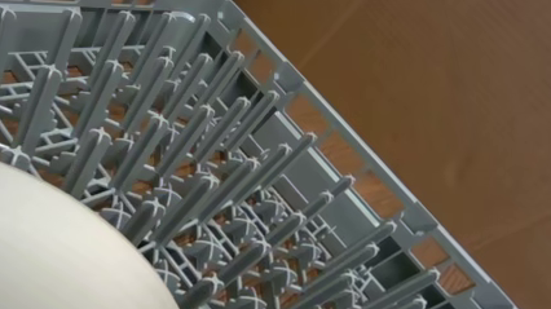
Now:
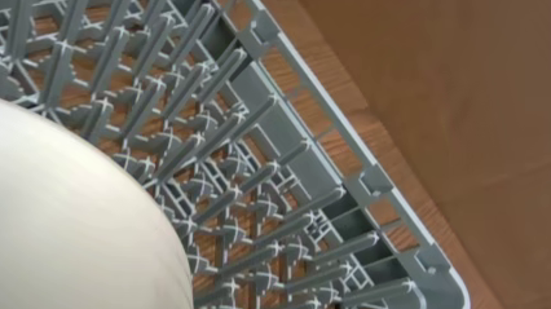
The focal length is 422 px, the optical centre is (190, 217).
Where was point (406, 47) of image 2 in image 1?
[402, 112]
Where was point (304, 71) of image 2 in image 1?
[333, 115]
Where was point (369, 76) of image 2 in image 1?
[368, 143]
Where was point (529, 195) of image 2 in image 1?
[548, 243]
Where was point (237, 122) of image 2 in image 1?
[284, 153]
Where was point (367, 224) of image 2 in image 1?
[413, 268]
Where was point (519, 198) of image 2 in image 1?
[538, 247]
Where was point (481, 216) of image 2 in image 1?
[502, 269]
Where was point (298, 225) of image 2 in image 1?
[359, 259]
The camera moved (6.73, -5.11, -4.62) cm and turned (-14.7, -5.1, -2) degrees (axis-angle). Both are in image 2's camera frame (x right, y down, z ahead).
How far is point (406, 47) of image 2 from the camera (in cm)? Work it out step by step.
Same point in image 1: (402, 112)
Lens distortion: small
With the camera's turn undone = (402, 112) rotated by (14.7, 5.1, 2) degrees = (484, -14)
Disparity in x = 484 - 406 = 78 px
Pixels from centre = 484 - 190 = 294 px
Depth = (focal length × move right - pixels from centre × move ahead) / disparity = (422 × 6.73 - 294 × (-4.62)) / 78 = (2840.06 - (-1358.28)) / 78 = 4198.34 / 78 = 53.8 cm
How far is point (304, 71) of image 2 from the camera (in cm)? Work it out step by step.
Same point in image 1: (333, 115)
Lens distortion: small
With the camera's turn undone = (333, 115) rotated by (14.7, 5.1, 2) degrees = (400, -10)
Disparity in x = 400 - 304 = 96 px
Pixels from centre = 400 - 190 = 210 px
Depth = (focal length × move right - pixels from centre × move ahead) / disparity = (422 × 6.73 - 210 × (-4.62)) / 96 = (2840.06 - (-970.2)) / 96 = 3810.26 / 96 = 39.7 cm
